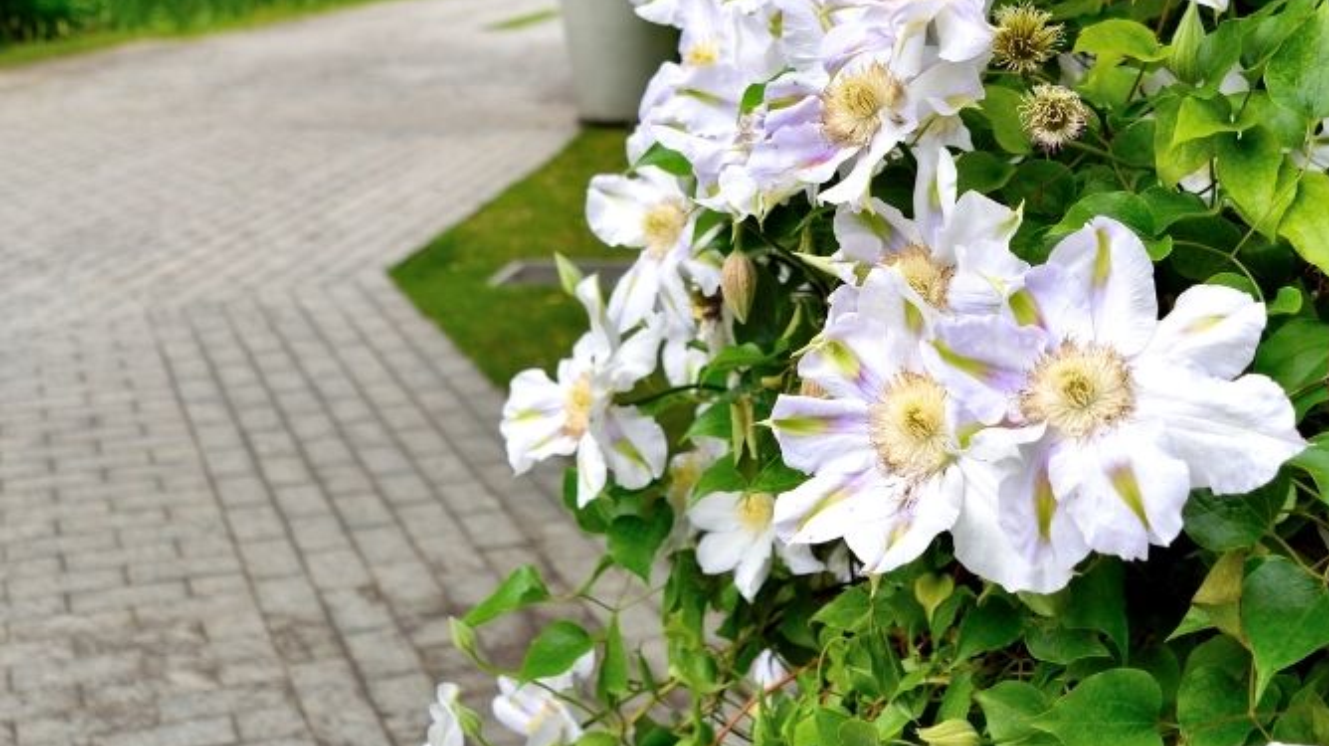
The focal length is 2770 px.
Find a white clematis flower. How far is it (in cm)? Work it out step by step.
Position in the image: (1123, 412)
Opposite edges: (1019, 587), (1206, 285)
Span in pixels = √((1206 - 1019)² + (587 - 285)²) = 355 px
Actual span ≈ 15.0 cm
Depth = focal length × actual span / span in pixels = 2770 × 15.0 / 355 = 117.0 cm
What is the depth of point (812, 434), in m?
1.204
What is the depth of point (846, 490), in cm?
120.0
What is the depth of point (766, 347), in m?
1.315
